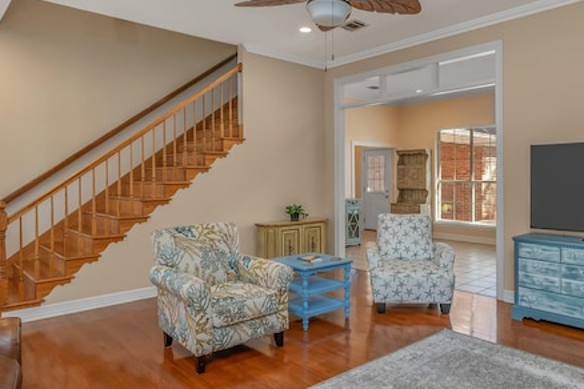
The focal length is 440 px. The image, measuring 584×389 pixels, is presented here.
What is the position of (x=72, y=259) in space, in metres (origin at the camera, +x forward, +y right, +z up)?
(4.69, -2.25, -0.67)

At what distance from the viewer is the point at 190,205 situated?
5.54 meters

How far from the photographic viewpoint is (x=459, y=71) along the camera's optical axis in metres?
6.51

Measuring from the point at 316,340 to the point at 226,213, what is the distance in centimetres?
262

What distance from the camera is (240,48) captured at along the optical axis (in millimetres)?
5971

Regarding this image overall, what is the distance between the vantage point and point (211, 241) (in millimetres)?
3840

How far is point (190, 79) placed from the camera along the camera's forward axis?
670 cm

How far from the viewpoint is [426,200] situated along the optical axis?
9595 mm

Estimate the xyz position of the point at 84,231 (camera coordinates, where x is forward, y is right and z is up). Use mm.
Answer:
(5432, -2472, -442)

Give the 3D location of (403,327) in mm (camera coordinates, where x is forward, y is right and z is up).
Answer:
(3957, 1034, -1226)

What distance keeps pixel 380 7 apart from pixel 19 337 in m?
2.95

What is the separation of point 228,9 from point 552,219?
390cm

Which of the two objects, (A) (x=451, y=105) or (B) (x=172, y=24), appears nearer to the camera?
(B) (x=172, y=24)

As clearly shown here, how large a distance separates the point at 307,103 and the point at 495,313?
4.01 m

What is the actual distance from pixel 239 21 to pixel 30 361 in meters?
3.83

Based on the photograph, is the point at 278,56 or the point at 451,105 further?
the point at 451,105

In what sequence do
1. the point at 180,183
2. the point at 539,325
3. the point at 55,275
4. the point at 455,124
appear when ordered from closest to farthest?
the point at 539,325, the point at 55,275, the point at 180,183, the point at 455,124

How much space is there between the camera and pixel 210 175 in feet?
18.7

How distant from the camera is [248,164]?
6.08 metres

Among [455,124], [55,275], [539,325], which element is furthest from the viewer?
[455,124]

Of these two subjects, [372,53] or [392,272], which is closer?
[392,272]

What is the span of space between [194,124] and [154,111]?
574mm

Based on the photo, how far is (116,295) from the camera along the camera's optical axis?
4.98 meters
